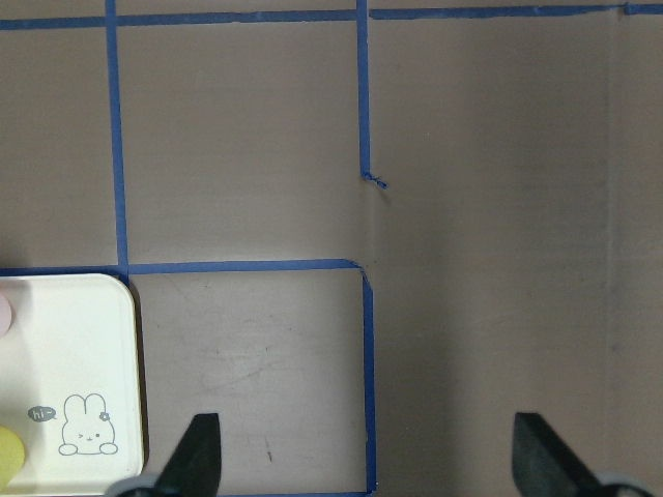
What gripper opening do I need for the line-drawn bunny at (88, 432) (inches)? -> Around 1.9 in across.
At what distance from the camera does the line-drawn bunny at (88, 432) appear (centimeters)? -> The depth is 48.2 cm.
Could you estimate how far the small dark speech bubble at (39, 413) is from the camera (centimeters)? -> About 48.1 cm from the camera.
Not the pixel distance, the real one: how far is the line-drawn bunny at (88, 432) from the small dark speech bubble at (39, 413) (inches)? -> 2.1 in
